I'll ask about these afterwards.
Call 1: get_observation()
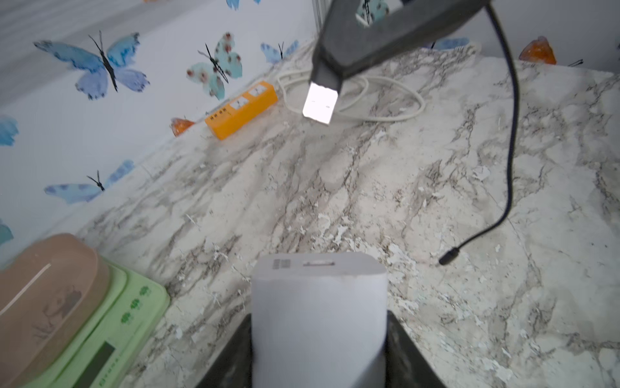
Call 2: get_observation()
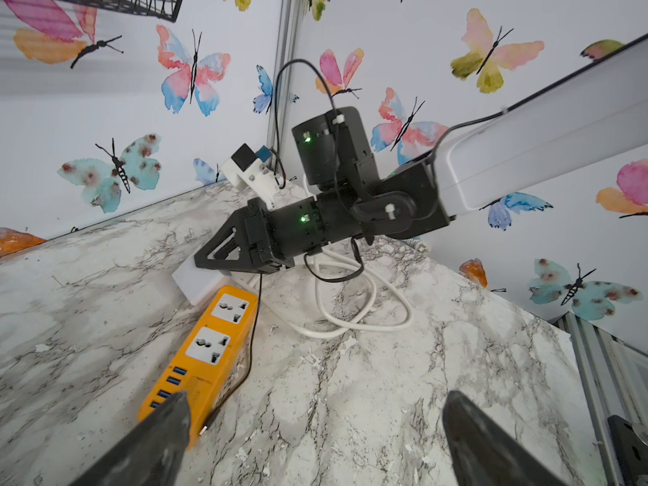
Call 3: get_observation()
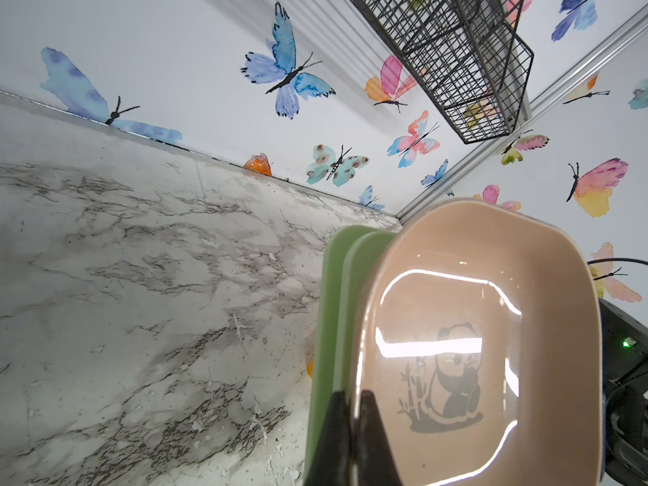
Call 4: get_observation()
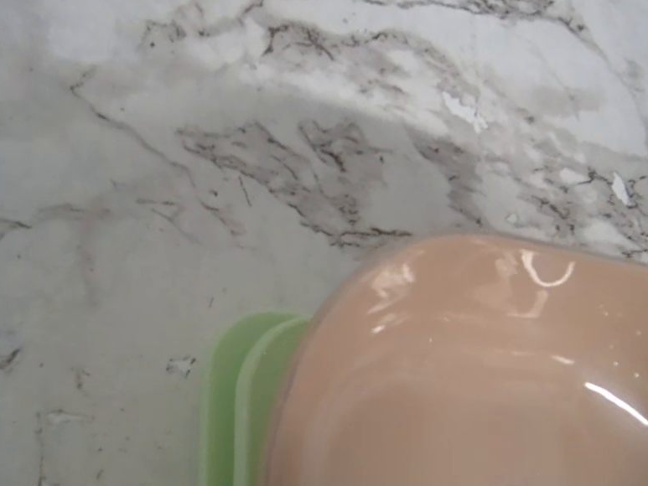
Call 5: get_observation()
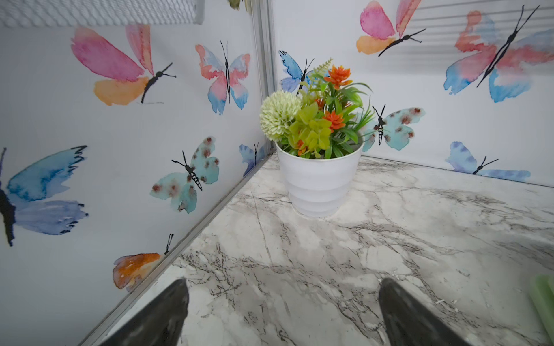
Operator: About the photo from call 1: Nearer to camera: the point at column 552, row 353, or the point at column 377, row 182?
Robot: The point at column 552, row 353 is the nearer one.
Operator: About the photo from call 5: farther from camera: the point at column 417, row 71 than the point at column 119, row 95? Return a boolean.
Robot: True
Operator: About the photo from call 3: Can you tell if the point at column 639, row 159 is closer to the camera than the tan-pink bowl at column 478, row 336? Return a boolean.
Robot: False
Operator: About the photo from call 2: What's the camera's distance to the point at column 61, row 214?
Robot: It's about 38.1 centimetres away.
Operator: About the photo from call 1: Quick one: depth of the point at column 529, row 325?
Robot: The camera is 20.2 centimetres from the point at column 529, row 325.
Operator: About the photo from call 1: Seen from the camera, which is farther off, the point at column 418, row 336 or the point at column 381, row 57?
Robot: The point at column 418, row 336 is farther.
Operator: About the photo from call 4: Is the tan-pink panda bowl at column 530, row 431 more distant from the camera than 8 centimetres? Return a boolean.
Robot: True
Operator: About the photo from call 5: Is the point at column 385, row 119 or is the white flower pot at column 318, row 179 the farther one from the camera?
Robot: My answer is the point at column 385, row 119.
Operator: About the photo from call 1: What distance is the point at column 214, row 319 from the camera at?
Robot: It's roughly 25.4 centimetres from the lens.
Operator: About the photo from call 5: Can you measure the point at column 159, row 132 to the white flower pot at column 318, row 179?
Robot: Approximately 25.0 centimetres.
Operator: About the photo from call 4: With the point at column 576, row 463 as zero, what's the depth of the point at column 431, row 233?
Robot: The point at column 431, row 233 is 3.2 centimetres farther back.
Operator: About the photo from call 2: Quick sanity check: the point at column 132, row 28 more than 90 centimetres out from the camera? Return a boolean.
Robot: False
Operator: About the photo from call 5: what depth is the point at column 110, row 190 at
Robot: It's 25.7 centimetres away.
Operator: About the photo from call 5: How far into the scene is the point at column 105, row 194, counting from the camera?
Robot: 25.3 centimetres.
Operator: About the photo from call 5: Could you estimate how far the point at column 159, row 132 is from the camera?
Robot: Its depth is about 30.0 centimetres.
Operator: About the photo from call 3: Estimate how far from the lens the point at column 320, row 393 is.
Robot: Roughly 10.5 centimetres.
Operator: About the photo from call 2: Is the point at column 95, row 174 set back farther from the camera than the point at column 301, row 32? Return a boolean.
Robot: False
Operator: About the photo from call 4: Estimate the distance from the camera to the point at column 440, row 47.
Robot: About 23.9 centimetres from the camera.
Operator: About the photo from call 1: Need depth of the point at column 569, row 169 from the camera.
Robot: I'd estimate 28.2 centimetres.
